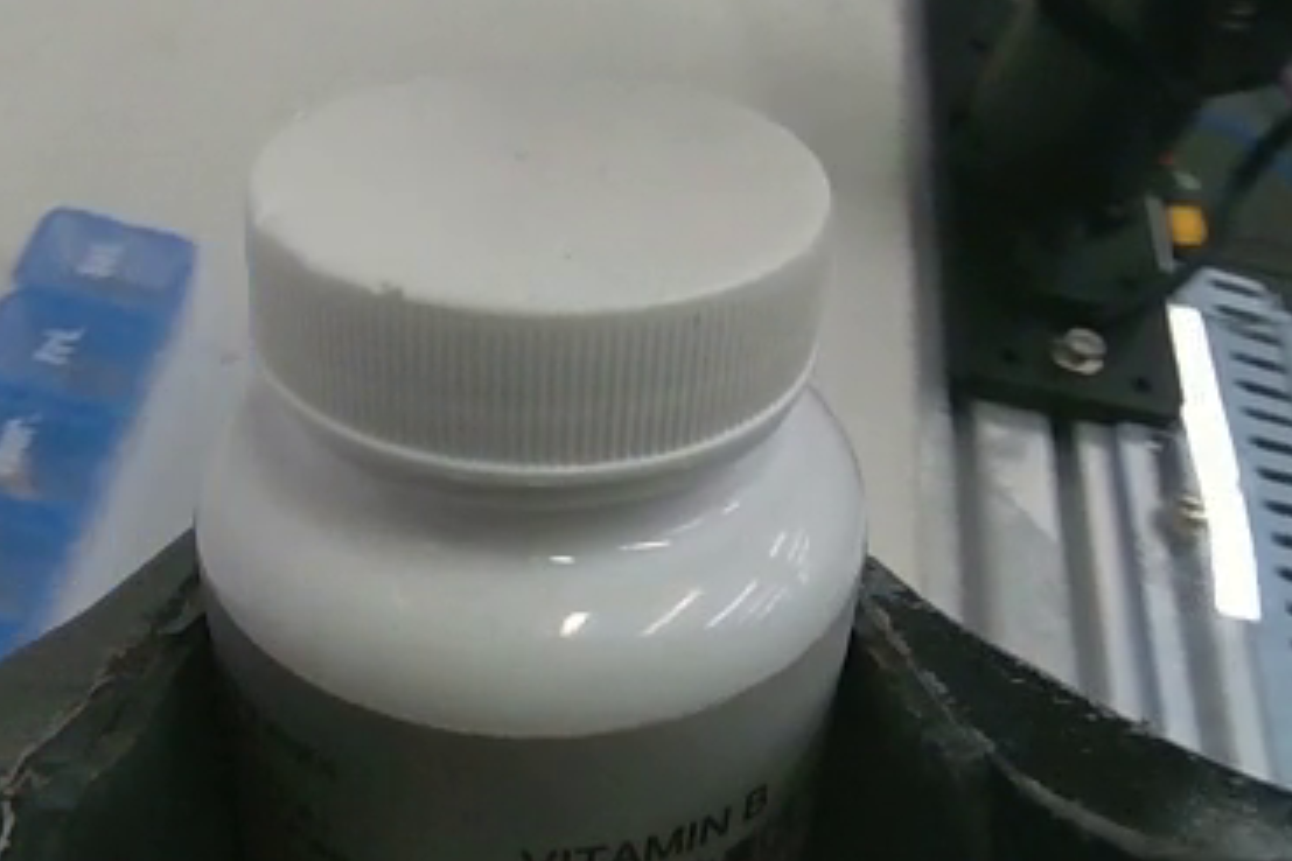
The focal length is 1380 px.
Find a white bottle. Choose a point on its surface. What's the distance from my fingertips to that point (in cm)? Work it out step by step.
Where the fingertips would meet: pixel (531, 541), depth ≈ 14.9 cm
White bottle: pixel (533, 502), depth ≈ 8.4 cm
Forward = object depth − fingertip depth = 8.4 − 14.9 = -6.5 cm
Right of the fingertips ≈ 0.0 cm
Down from the fingertips ≈ -1.0 cm
Straight-line distance = √(forward² + right² + down²) = √((-6.5)² + 0.0² + (-1.0)²) = 6.6 cm
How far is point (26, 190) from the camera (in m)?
0.377
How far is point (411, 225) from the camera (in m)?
0.084
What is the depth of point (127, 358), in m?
0.324
